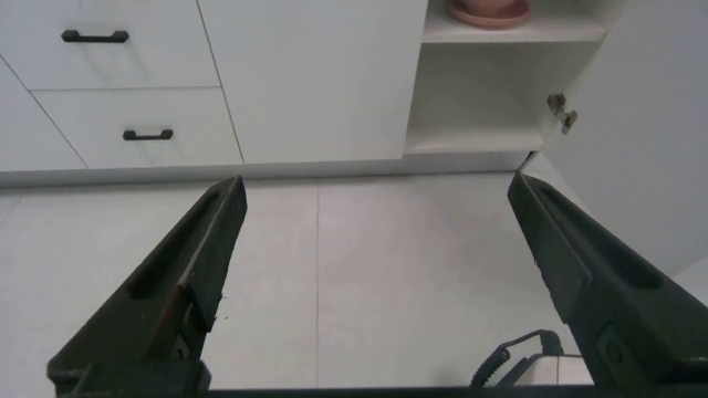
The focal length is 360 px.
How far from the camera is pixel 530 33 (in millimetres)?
699

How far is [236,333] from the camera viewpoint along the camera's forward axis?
0.735 m

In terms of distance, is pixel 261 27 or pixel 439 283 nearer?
pixel 261 27

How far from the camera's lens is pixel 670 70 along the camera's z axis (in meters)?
0.605

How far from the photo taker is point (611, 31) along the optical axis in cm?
69.9

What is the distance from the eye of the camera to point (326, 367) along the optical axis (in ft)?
2.294

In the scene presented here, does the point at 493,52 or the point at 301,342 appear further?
the point at 493,52

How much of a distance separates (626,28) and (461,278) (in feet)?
1.946

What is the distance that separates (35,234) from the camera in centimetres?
86.4

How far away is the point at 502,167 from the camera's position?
3.399ft

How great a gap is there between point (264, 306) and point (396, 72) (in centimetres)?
56.2

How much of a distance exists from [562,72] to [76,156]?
3.770ft

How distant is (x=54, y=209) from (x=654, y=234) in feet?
4.449

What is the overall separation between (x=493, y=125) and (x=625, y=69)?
0.329m

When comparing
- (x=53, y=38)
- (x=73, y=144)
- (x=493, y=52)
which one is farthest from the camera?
(x=493, y=52)

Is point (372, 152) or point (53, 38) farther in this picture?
point (372, 152)

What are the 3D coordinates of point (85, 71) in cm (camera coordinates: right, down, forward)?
(-50.0, -25.5, 67.9)

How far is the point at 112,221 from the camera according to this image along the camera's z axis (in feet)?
2.943

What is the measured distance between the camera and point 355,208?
95.1 centimetres

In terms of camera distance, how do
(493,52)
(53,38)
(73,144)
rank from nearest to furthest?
1. (53,38)
2. (73,144)
3. (493,52)

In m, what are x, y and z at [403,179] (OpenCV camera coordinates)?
(0.151, -0.073, 1.025)

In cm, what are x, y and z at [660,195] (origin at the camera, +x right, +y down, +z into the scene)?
(57.6, -1.9, 65.4)

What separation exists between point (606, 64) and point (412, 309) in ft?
2.114
